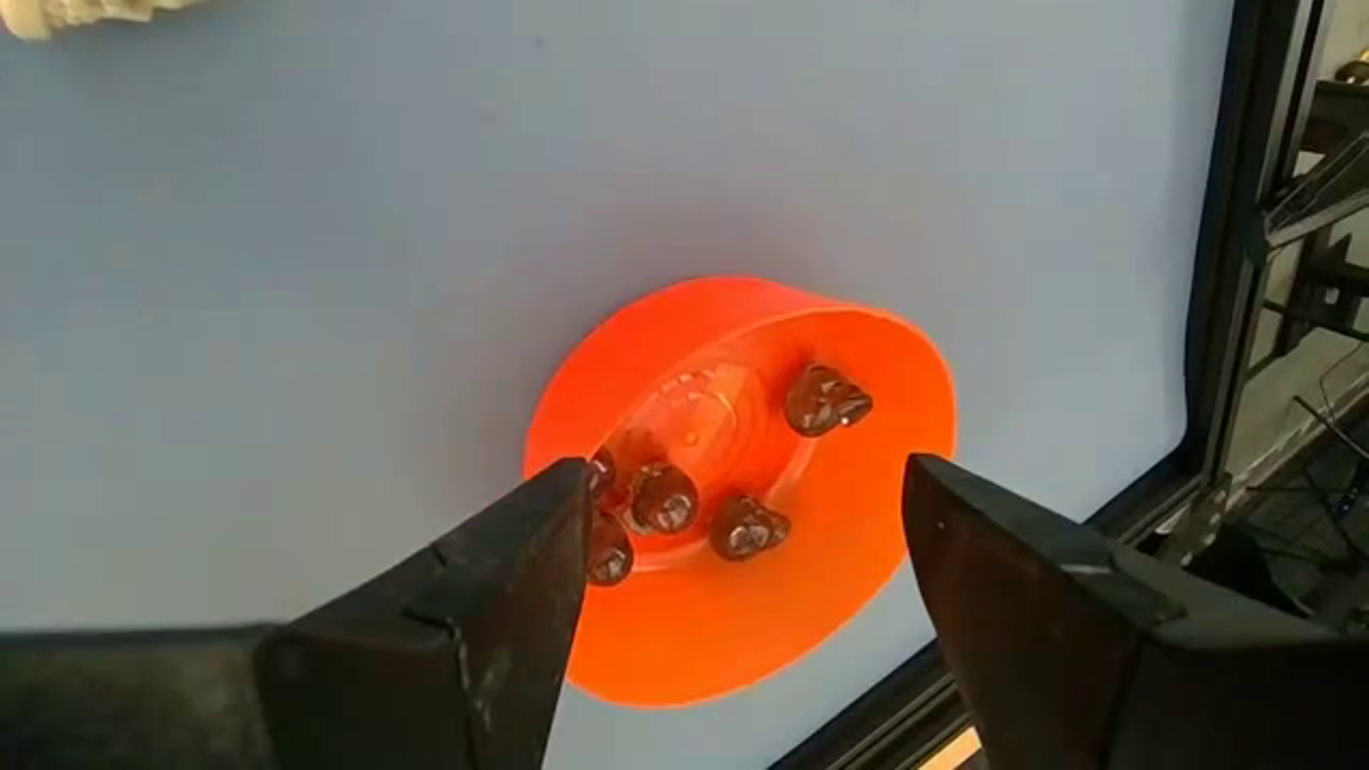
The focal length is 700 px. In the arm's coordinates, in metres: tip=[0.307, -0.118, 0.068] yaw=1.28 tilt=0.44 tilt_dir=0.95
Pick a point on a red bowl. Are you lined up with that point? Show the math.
Red bowl: at (856, 578)
Going straight down, the gripper lands at: (641, 375)
Offset right in the image ≈ 0.065 m
Offset up in the image ≈ -0.081 m
Image right, in the arm's axes = (cos(yaw), sin(yaw)) = (cos(1.28), sin(1.28)) = (0.287, 0.958)
Image up, in the arm's axes = (-sin(yaw), cos(yaw)) = (-0.958, 0.287)
Move = offset right · image right + offset up · image up = 0.065 · (0.287, 0.958) + (-0.081) · (-0.958, 0.287) = (0.096, 0.039) m
New position = tip + move = (0.307, -0.118) + (0.096, 0.039) = (0.403, -0.079) m
Length of the move = √(0.096² + 0.039²) = 0.104 m
Lined up (within 0.02 m)? 0.104 ≥ 0.02, so no
